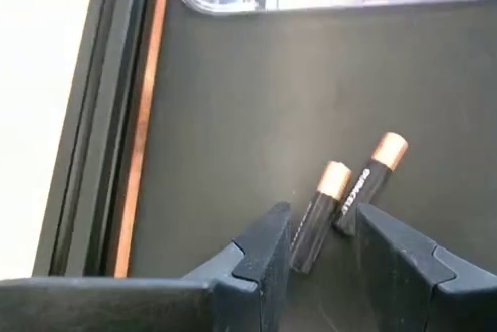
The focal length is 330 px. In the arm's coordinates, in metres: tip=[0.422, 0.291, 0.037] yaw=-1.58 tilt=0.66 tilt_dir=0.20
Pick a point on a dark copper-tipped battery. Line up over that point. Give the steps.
Dark copper-tipped battery: at (312, 231)
Where the gripper would land: (328, 227)
Gap right in the picture: about -0.006 m
Gap up in the picture: about -0.002 m
Picture right, in the arm's axes = (cos(yaw), sin(yaw)) = (cos(-1.58), sin(-1.58)) = (-0.009, -1.000)
Picture up, in the arm's axes = (-sin(yaw), cos(yaw)) = (1.000, -0.009)
Move = gap right * picture right + gap up * picture up = -0.006 * (-0.009, -1.000) + (-0.002) * (1.000, -0.009) = (-0.002, 0.006) m
New position = tip + move = (0.422, 0.291) + (-0.002, 0.006) = (0.420, 0.297) m
Distance to move = sqrt((-0.002)^2 + 0.006^2) = 0.006 m
Lined up before the move (within 0.02 m)? 0.006 < 0.02, so yes
